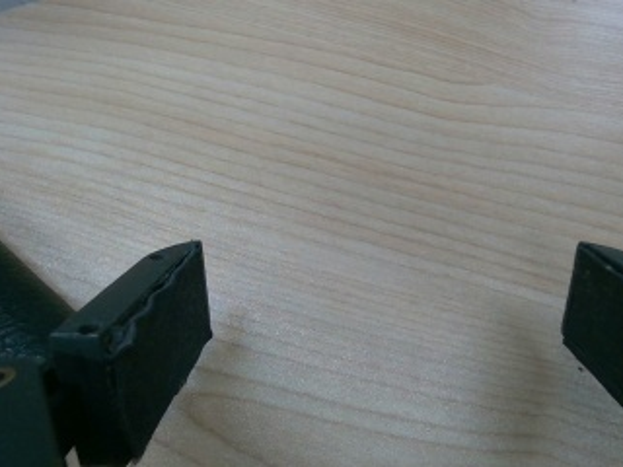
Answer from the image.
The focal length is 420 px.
Prompt: Say how far the spot at pixel column 65, row 49 is from the spot at pixel column 368, row 22. (in inches) Just the number.
Response: 4.5

Prompt: I want to know how far the spot at pixel column 100, row 345 is from the camera. (in inches) Just the number.
Response: 2.3

Prompt: Where along the depth axis is the spot at pixel column 65, row 49, counting from the camera? (in inches) Just the number.
Response: 6.4

Prompt: Less than 6.7 inches from the camera: is that where the spot at pixel column 287, row 234 is? (Y/N)
Response: Y

